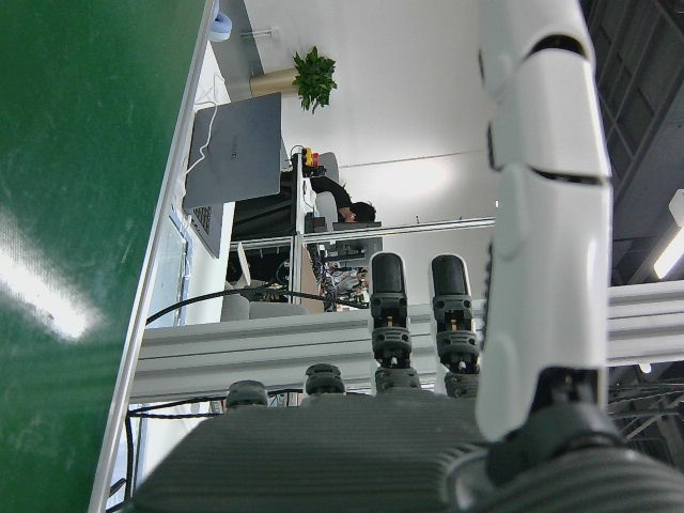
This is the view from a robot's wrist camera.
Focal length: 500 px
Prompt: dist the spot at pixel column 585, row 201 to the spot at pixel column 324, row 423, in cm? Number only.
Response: 6.0

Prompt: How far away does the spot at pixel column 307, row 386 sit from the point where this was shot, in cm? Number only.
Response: 21.7

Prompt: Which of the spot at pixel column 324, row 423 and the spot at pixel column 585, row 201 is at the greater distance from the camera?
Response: spot at pixel column 324, row 423

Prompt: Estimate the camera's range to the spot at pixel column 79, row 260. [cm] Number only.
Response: 25.4

